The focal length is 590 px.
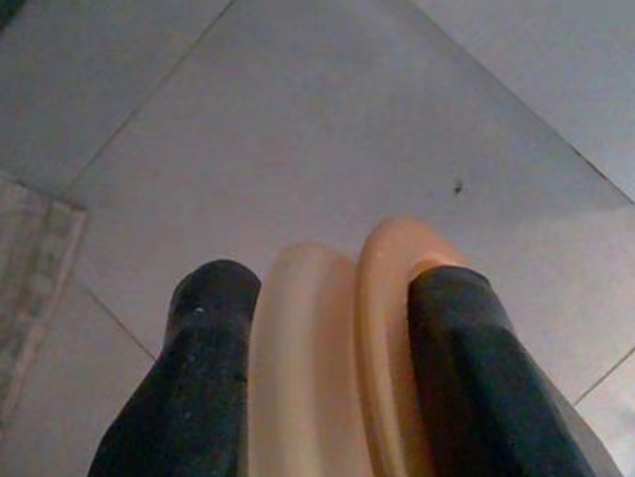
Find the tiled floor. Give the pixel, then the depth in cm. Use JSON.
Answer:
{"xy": [300, 116], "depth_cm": 66.6}

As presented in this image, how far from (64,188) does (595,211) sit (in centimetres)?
60.0

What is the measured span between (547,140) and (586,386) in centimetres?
26.3

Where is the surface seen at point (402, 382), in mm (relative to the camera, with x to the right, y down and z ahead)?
(10, 18, 72)

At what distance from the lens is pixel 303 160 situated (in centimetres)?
66.4

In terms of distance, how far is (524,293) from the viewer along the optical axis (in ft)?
2.070

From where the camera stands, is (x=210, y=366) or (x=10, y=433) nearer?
(x=210, y=366)

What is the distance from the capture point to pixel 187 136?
0.680 meters

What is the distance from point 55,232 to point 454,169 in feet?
1.539

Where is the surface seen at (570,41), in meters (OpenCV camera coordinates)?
(0.195, -0.152, 0.467)

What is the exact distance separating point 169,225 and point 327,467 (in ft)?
2.118

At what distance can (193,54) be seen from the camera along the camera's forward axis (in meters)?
0.681

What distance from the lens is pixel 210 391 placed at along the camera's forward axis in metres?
0.062

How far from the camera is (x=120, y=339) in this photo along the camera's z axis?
0.686 m

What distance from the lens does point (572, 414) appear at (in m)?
0.065

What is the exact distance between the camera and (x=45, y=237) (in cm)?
69.0

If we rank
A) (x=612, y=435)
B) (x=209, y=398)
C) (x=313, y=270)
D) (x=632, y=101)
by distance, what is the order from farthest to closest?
(x=612, y=435)
(x=632, y=101)
(x=313, y=270)
(x=209, y=398)

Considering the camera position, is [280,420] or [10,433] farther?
[10,433]
